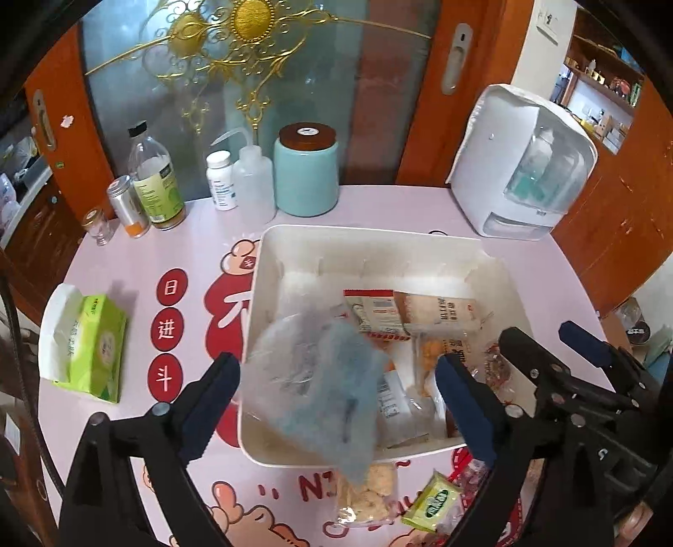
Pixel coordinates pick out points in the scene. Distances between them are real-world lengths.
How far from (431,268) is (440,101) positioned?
0.335m

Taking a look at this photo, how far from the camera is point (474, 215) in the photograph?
1.421 feet

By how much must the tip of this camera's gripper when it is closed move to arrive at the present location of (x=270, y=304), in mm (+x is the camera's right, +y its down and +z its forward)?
(-76, -12, 169)

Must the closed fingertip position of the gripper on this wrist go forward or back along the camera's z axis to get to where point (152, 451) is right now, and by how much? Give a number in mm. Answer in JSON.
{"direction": "back", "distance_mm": 85}

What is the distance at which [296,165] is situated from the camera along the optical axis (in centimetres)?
34.4

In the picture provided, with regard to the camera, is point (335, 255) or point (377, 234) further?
point (335, 255)

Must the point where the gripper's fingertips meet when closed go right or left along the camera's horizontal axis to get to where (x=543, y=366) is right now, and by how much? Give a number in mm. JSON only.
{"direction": "right", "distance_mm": 104}

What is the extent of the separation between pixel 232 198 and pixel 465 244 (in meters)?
0.378

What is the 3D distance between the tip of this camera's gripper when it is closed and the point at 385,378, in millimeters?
165

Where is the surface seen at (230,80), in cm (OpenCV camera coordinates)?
(-16.9, -33.3, 29.6)

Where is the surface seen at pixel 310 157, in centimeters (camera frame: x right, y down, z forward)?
(-3.4, -18.0, 33.3)

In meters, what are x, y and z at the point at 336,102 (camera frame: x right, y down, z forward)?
(0.003, -0.331, 0.383)

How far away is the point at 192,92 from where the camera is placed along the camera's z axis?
0.972 feet

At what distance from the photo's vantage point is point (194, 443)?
0.060 meters

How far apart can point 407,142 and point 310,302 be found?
38.2 cm

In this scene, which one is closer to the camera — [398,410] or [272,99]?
[398,410]

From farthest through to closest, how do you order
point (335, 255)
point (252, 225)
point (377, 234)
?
point (252, 225), point (335, 255), point (377, 234)

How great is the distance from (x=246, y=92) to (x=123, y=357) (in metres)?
0.446

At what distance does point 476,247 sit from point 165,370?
1.465ft

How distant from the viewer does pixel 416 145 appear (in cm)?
46.2

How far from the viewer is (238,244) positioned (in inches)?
15.10

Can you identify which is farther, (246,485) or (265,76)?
(265,76)

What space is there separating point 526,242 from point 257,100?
627mm

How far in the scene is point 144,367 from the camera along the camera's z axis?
25.8 centimetres

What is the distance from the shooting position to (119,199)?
0.302 meters

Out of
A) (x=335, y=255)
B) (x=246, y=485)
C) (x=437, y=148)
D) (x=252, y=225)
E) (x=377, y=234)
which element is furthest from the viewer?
(x=437, y=148)

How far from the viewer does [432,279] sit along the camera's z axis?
1.225 ft
